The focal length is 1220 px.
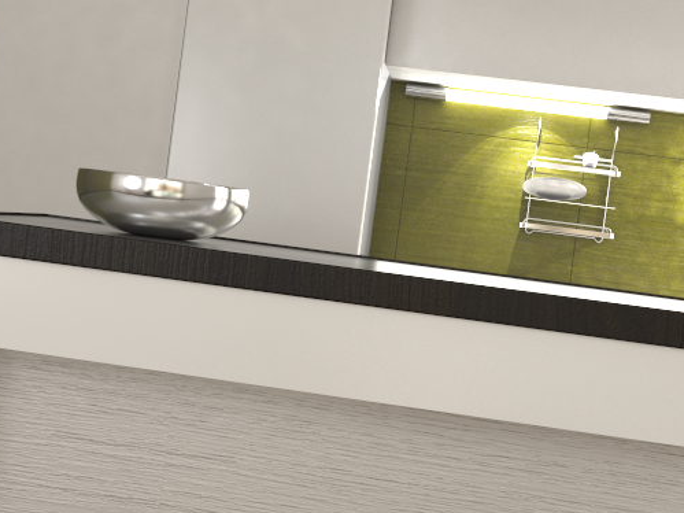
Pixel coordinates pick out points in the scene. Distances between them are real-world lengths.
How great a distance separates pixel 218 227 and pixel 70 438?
1.45 ft

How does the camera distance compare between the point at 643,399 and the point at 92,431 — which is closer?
the point at 643,399

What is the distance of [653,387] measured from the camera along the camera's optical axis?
5.89 ft

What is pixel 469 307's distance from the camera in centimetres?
181

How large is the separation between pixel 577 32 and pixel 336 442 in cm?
164

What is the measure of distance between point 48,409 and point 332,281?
599 millimetres

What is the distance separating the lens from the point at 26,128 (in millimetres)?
3262

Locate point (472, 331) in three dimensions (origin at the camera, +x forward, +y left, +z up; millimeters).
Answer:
(1819, -194, -111)

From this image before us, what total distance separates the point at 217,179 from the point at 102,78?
0.41 meters

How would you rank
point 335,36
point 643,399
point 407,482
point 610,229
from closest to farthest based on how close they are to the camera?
point 643,399
point 407,482
point 335,36
point 610,229

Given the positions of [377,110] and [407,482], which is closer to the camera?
[407,482]

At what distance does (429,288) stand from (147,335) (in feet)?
1.44

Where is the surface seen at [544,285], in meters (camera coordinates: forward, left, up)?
(2.23, -0.37, -0.05)

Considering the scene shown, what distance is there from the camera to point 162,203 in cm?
205

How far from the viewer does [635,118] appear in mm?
3532

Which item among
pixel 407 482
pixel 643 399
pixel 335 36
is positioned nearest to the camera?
pixel 643 399

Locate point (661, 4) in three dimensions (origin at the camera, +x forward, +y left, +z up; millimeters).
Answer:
(3227, -851, 671)

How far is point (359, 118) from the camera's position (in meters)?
3.18

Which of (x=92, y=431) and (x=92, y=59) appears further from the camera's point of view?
(x=92, y=59)

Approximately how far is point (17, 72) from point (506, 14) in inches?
52.4

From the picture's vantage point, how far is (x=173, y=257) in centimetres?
185

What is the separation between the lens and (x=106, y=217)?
211 cm

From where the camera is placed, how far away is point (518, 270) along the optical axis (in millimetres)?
3610
